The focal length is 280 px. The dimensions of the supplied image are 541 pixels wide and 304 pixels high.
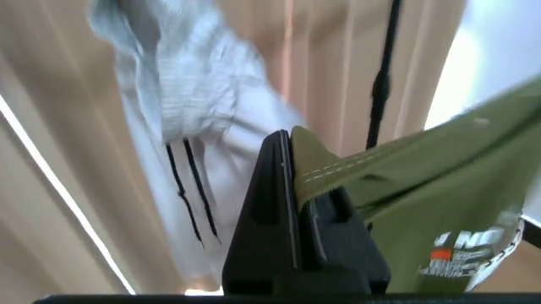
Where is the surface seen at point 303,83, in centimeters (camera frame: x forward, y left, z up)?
(66.3, -8.2, 16.6)

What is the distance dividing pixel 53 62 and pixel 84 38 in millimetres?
55

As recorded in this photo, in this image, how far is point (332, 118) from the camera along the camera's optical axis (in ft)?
2.535

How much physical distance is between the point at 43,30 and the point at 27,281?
18.53 inches

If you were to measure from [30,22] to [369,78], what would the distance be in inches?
29.32

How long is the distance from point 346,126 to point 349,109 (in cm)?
5.2

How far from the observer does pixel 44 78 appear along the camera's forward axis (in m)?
0.400

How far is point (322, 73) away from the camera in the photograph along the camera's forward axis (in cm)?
68.4

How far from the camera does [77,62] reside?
0.415m

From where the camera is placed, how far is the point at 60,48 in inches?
15.56

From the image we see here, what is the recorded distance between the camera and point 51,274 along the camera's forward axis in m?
0.563

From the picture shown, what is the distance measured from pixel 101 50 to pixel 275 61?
325mm

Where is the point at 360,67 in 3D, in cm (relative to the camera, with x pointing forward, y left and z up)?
(75.2, -25.0, 23.3)

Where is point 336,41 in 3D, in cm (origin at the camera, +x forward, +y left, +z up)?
(66.5, -16.4, 26.7)

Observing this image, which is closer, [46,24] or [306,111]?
[46,24]

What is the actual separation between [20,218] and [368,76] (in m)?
0.851

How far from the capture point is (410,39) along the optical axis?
81.8cm

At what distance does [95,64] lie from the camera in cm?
43.0

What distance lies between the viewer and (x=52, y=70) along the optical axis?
402 mm
